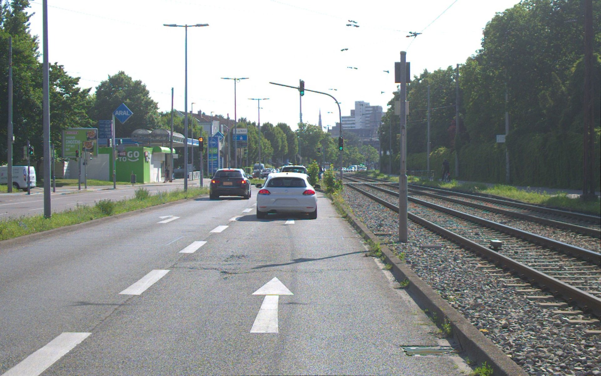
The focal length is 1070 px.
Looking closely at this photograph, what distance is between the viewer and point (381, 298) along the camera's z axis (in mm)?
12662

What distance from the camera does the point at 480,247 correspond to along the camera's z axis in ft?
62.6

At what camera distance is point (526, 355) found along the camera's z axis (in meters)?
8.29

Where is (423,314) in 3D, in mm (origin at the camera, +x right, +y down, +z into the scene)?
(1312, 1352, 11240)

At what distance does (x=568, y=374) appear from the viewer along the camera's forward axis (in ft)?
25.5

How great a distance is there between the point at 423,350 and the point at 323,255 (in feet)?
29.6

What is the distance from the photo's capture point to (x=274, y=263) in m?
16.7

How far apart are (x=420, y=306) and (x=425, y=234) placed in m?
11.5

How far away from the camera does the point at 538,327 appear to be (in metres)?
9.74

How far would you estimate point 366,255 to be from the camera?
59.9 feet

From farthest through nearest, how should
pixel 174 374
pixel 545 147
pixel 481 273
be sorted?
pixel 545 147 > pixel 481 273 > pixel 174 374

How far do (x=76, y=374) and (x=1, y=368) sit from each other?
1.88 feet

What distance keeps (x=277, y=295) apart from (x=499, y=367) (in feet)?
17.2

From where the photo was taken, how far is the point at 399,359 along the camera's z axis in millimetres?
8721

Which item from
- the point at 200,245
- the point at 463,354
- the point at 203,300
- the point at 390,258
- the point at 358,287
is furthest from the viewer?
the point at 200,245

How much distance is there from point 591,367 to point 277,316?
3.93 metres

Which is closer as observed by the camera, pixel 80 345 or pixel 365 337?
pixel 80 345

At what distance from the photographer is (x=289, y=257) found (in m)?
17.8

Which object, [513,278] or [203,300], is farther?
[513,278]

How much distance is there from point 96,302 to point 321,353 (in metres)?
3.83

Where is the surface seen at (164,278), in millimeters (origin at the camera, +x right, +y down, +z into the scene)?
(-1834, 1278, 14682)

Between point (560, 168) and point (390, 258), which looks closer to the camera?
point (390, 258)

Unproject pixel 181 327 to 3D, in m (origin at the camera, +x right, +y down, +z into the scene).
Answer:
(-1.13, 1.37, 10.34)
